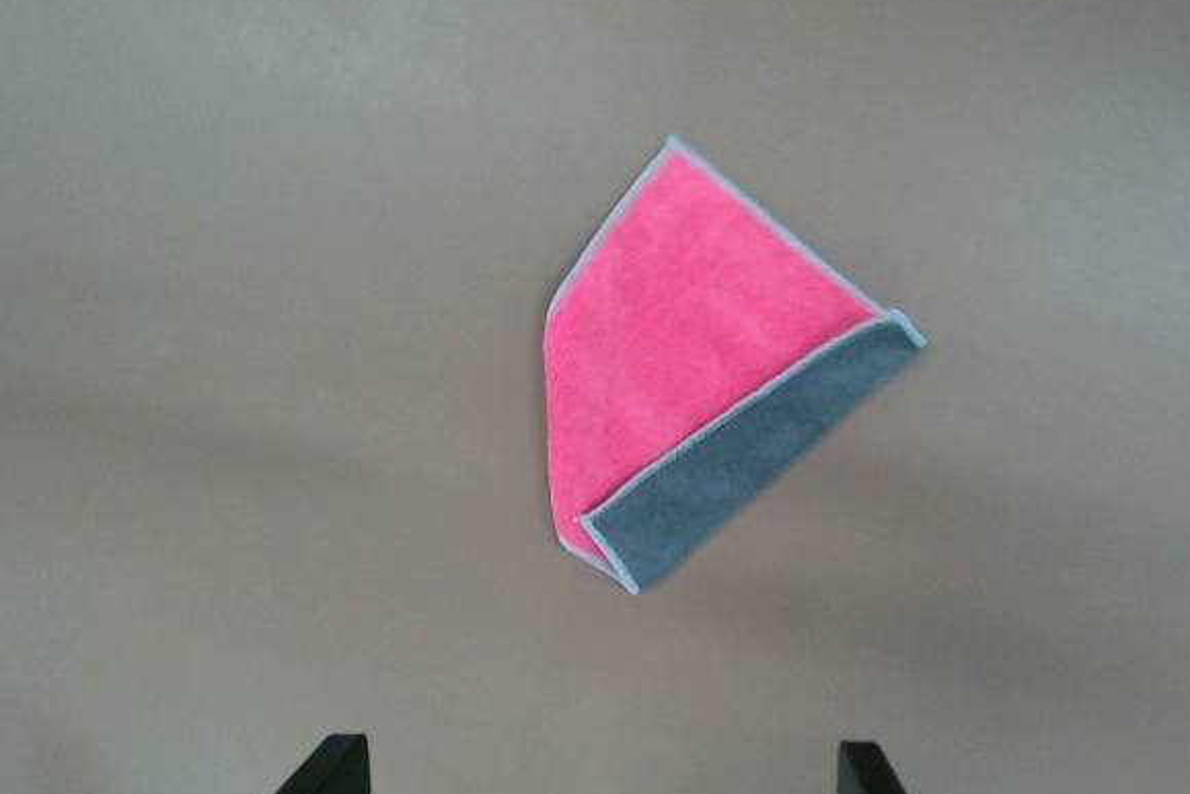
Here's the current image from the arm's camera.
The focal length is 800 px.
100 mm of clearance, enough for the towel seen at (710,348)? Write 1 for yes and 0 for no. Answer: 0
